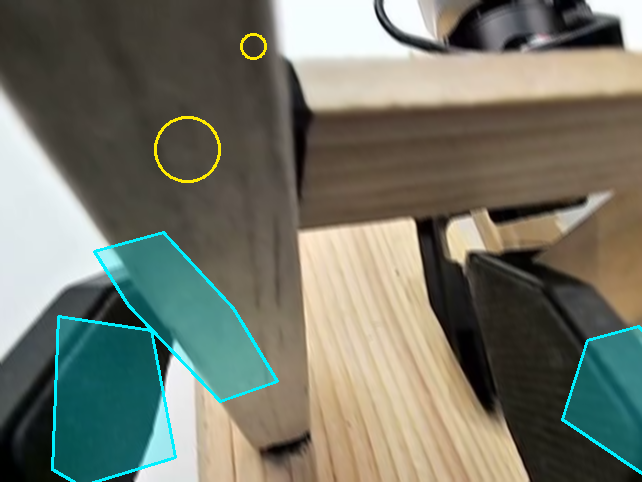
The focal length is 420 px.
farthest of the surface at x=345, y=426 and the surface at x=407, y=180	The surface at x=345, y=426
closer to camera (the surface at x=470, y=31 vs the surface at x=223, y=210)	The surface at x=223, y=210
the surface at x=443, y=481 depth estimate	16 cm
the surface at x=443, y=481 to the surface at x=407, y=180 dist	14 cm
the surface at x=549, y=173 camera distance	7 cm
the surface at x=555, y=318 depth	6 cm
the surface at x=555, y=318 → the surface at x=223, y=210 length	5 cm
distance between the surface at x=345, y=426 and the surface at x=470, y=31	19 cm
